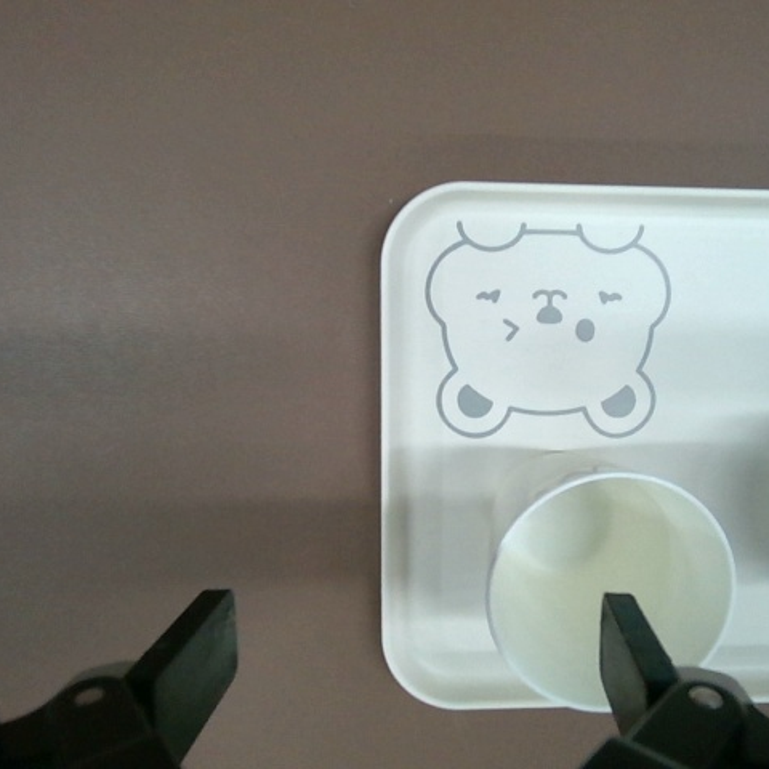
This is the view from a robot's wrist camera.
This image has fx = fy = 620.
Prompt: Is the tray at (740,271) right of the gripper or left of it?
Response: right

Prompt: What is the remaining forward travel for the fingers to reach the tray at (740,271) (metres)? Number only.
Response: 0.110

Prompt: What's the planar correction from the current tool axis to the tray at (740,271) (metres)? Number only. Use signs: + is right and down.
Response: [0.132, -0.104]

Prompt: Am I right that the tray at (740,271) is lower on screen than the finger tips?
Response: no

